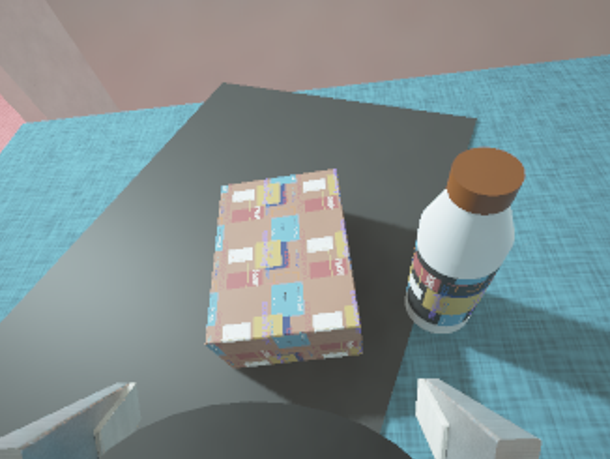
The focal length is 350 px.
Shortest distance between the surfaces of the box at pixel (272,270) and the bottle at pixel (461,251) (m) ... 0.04
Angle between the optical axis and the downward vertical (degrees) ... 38
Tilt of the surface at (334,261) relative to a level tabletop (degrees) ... 0
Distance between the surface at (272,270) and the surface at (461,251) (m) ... 0.12
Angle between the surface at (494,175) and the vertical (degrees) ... 90
